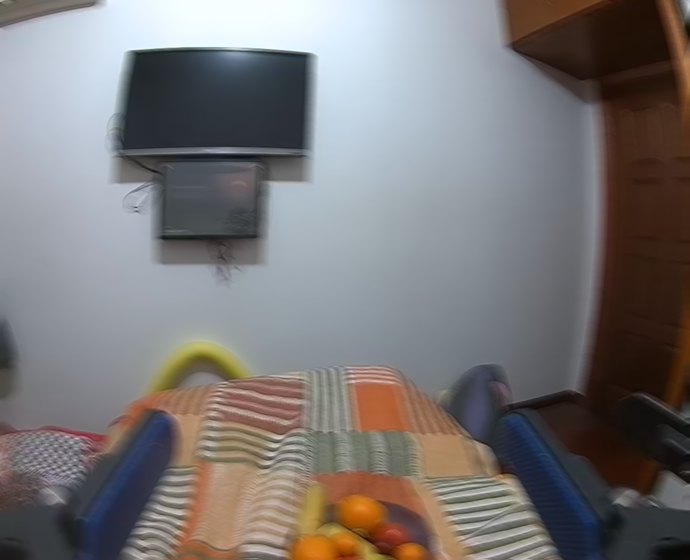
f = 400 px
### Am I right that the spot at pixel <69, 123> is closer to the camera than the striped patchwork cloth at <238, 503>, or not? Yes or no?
no

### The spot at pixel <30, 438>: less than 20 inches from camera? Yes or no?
no

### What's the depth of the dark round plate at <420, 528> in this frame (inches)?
17.9 inches

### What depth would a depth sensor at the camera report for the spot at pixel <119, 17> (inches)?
46.2 inches

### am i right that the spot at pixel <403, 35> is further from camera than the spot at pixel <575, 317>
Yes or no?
no

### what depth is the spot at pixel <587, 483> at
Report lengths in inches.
2.8 inches

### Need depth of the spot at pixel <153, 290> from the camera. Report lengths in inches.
54.3 inches

